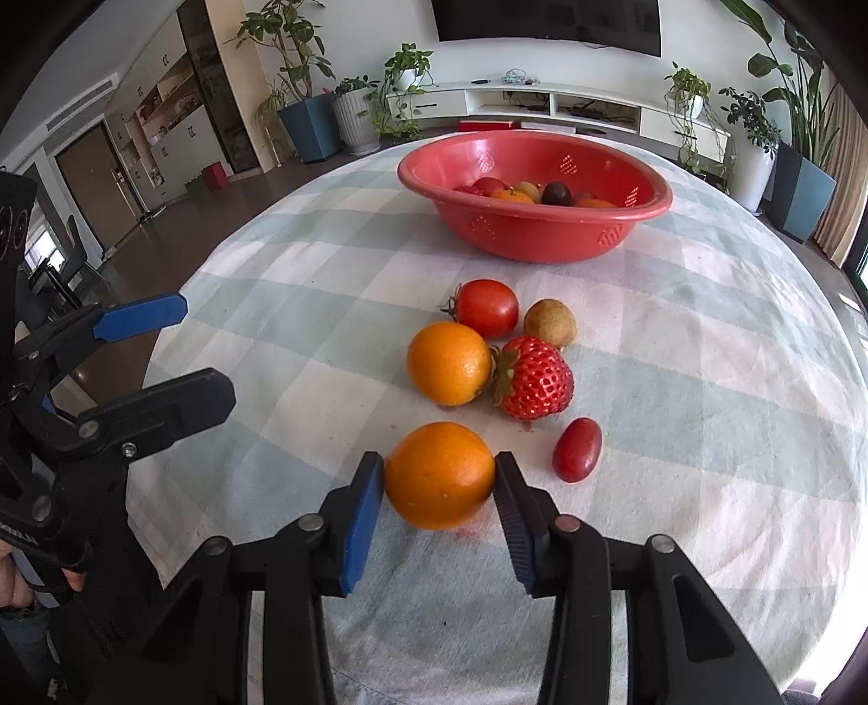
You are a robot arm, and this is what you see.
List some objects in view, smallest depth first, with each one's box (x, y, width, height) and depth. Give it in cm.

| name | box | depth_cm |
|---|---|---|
| red cherry tomato | [552, 418, 50, 65] | 11.6 |
| red strawberry | [495, 336, 79, 84] | 12.3 |
| red cherry tomato | [444, 279, 75, 60] | 15.5 |
| red plastic basket | [398, 130, 275, 132] | 16.4 |
| green potted plant | [333, 75, 47, 81] | 156.3 |
| green potted plant | [254, 86, 39, 80] | 187.2 |

